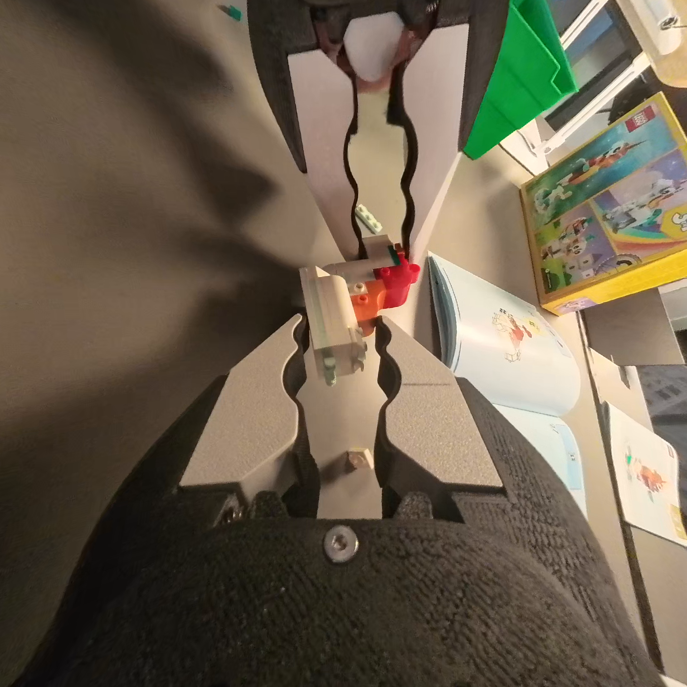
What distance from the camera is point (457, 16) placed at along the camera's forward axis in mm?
106

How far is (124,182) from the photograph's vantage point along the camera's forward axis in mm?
140

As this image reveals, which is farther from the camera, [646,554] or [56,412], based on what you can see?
[646,554]

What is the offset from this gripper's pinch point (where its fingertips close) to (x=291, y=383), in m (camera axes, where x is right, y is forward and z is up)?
(-0.018, -0.052, -0.027)

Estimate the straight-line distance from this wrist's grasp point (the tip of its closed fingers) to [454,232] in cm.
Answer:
20.0

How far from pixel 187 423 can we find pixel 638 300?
0.62 metres

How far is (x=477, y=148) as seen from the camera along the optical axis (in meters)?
0.34

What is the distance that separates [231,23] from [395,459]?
12.22 inches

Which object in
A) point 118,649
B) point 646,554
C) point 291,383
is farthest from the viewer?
point 646,554

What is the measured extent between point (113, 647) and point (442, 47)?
0.607 ft

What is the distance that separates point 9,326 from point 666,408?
2516 mm

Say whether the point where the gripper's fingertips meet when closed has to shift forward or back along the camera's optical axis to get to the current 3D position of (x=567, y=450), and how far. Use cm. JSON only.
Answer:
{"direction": "forward", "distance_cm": 10.6}

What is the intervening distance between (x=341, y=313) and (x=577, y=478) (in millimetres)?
279

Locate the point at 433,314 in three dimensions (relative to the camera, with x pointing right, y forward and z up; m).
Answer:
(0.073, 0.234, 0.023)

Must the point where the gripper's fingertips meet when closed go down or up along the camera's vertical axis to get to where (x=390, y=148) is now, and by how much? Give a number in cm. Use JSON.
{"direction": "up", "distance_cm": 17.0}

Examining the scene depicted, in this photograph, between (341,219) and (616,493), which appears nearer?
(341,219)

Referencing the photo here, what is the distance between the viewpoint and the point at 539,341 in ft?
0.87

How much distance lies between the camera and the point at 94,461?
106 mm

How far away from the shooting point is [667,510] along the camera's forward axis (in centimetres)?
35.4

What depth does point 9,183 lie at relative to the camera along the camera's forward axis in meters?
0.12

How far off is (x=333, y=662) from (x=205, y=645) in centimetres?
1.8

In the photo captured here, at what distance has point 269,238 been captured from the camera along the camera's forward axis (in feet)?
0.57

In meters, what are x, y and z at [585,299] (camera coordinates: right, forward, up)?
(0.270, 0.320, 0.049)

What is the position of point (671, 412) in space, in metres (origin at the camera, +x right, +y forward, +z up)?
(2.049, 1.803, -0.431)

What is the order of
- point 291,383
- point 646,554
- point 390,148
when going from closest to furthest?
point 291,383, point 390,148, point 646,554

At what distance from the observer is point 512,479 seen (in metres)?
0.06

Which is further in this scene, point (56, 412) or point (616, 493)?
point (616, 493)
